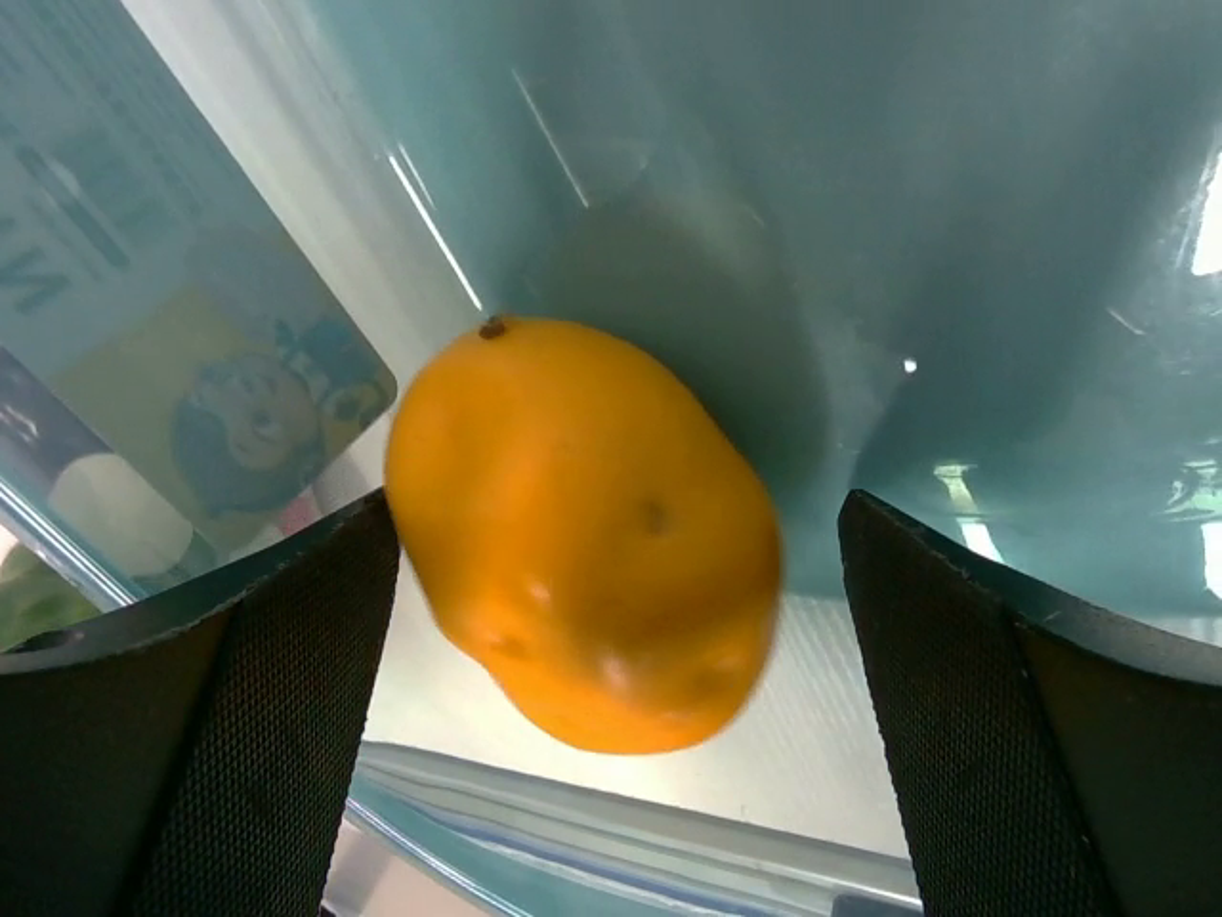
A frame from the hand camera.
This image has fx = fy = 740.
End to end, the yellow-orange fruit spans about 9.1 cm.
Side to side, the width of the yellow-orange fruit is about 6.4 cm.
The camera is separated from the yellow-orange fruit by 12.1 cm.
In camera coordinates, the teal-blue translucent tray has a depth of 12.1 cm.
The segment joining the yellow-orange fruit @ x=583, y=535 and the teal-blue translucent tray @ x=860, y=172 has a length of 7.4 cm.
